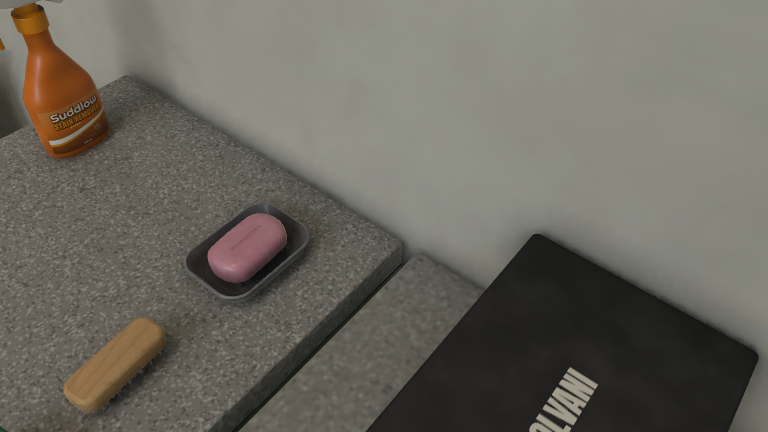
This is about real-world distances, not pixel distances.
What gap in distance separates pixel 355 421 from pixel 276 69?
0.373m

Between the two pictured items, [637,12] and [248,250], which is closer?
[637,12]

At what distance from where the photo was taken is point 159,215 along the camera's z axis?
73.2 cm

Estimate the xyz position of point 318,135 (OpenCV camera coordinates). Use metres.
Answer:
(-0.073, -0.090, 0.709)

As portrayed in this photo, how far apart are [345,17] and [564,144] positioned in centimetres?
22.8

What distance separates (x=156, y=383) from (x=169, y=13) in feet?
1.425

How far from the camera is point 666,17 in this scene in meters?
0.398

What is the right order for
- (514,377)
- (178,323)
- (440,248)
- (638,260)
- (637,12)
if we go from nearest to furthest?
(637,12) < (514,377) < (638,260) < (178,323) < (440,248)

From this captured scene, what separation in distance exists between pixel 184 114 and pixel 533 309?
0.562m

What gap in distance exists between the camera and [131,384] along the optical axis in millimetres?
586

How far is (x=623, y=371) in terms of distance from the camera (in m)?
0.480

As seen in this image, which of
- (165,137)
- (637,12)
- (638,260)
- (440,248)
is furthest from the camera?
(165,137)

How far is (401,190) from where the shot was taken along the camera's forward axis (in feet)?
2.201

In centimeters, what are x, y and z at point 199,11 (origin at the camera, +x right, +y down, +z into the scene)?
(-20.8, -23.0, 71.8)

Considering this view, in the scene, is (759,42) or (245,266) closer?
(759,42)

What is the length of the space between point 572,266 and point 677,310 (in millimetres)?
89

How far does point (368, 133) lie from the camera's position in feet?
2.137

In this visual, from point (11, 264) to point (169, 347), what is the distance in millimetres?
212

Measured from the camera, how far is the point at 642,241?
51.0 centimetres

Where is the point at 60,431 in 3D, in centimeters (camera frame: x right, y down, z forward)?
(-28.1, 18.7, 55.4)

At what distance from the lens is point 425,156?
2.021 feet

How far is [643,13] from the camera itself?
0.406 m

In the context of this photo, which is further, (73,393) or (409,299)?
(409,299)
